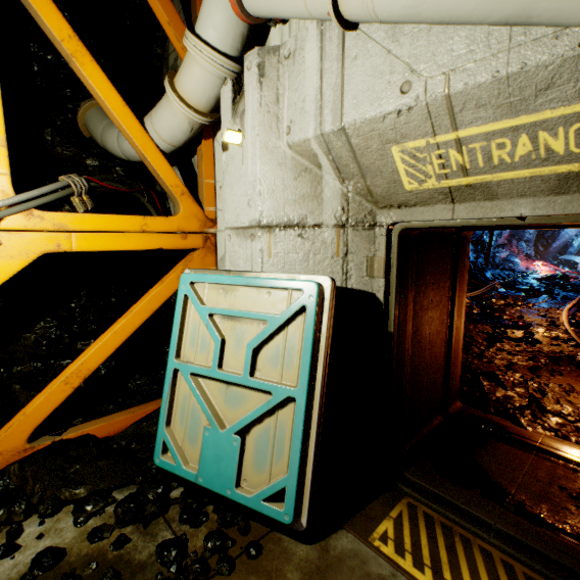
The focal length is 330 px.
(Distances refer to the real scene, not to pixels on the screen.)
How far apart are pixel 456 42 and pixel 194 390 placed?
3.18 metres

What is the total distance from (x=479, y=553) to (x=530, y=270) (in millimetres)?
19789

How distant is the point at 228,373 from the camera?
2868 millimetres

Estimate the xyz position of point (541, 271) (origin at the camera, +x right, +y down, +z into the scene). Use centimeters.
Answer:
(1357, -103, 1806)

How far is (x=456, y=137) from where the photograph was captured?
6.87ft

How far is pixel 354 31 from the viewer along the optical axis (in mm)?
2289

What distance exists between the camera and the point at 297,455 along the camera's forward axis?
2505 mm

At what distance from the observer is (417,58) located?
203 centimetres

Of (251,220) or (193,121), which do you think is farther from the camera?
(193,121)

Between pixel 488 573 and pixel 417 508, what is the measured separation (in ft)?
2.01

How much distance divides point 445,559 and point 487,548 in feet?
1.14

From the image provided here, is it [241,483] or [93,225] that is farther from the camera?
[93,225]

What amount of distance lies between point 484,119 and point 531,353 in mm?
5917

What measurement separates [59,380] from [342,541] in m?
3.14

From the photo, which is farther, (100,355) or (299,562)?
(100,355)

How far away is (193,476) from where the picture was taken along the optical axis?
2.89 meters

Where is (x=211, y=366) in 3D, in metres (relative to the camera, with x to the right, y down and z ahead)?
(-0.72, 0.69, 2.96)

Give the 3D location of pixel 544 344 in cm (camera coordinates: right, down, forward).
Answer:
(513, 110, 676)

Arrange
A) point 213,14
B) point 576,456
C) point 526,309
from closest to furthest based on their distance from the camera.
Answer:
point 213,14 < point 576,456 < point 526,309

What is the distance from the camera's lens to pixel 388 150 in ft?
7.96

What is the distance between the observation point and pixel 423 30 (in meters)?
1.99

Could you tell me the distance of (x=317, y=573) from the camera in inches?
92.5

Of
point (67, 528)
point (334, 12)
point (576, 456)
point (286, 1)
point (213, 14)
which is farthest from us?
point (576, 456)
